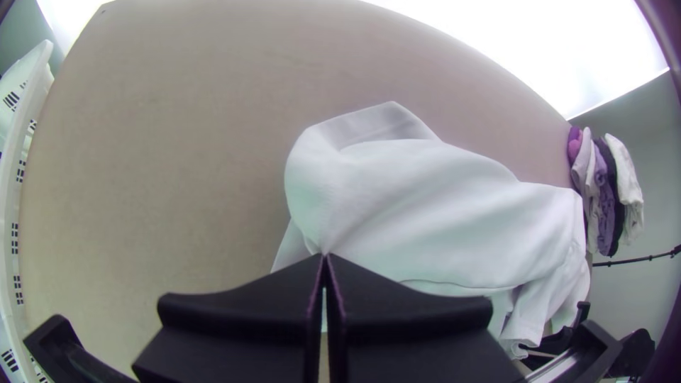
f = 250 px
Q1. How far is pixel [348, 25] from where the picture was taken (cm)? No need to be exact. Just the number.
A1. 23

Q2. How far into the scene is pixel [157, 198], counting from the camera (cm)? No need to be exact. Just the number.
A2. 15

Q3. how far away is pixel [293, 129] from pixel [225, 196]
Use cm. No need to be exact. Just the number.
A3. 7

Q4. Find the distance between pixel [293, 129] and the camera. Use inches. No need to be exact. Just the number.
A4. 7

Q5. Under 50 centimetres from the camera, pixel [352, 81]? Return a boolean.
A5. true

